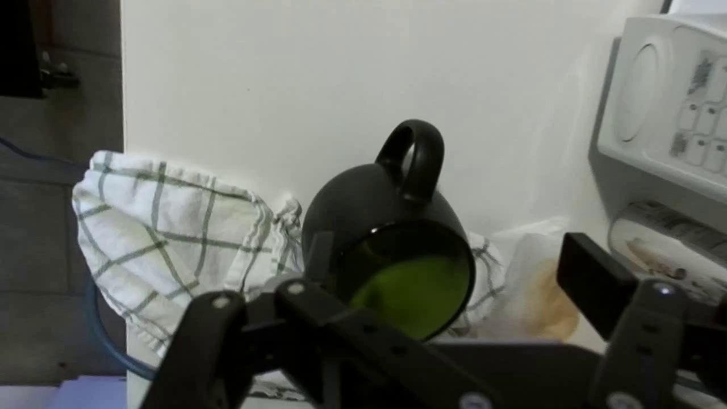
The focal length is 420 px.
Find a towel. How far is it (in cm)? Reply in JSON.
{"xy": [185, 237], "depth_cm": 29.8}
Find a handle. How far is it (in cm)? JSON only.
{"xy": [420, 178], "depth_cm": 20.5}
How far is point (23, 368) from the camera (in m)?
1.17
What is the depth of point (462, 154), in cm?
33.6
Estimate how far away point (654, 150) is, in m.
0.28
